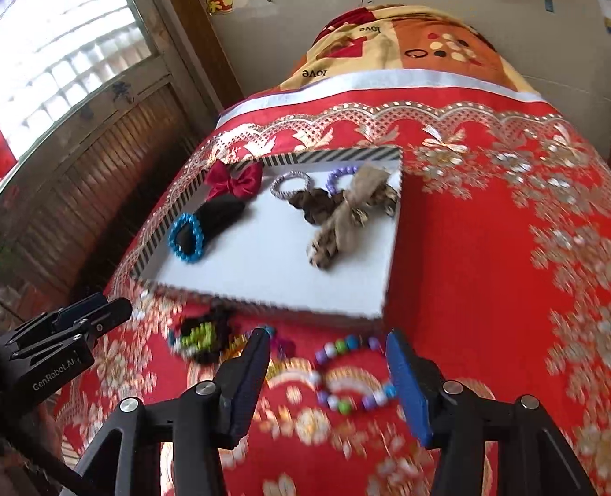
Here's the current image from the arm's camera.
Prompt: Depth of pixel (x=108, y=319) from the viewer?
Response: I'd estimate 153 mm.

Prompt: Distance between pixel (x=266, y=382) and pixel (x=531, y=188) please
Response: They're about 372 mm apart.

Prompt: Work out how far pixel (x=508, y=185) is from pixel (x=216, y=107).
Response: Estimated: 850 mm.

Prompt: Give the depth of pixel (x=505, y=200) relative to the camera.
Response: I'd estimate 250 mm.

Prompt: How far from pixel (x=142, y=184) is pixel (x=108, y=319)?
Response: Around 561 mm, point to point.

